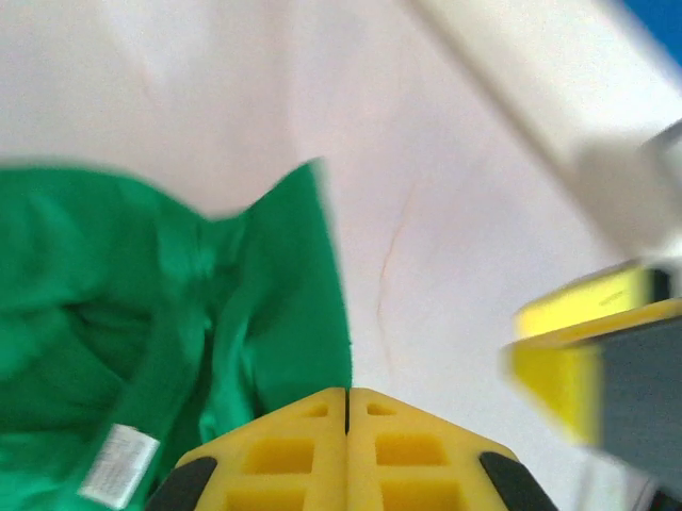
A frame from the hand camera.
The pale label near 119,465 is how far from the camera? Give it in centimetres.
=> 19.1 centimetres
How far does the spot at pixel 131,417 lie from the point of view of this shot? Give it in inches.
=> 8.1 inches
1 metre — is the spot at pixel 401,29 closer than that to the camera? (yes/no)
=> yes
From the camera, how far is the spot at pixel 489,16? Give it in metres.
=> 0.511 metres
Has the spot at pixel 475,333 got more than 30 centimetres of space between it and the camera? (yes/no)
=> yes
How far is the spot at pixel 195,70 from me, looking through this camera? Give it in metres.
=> 0.363 metres
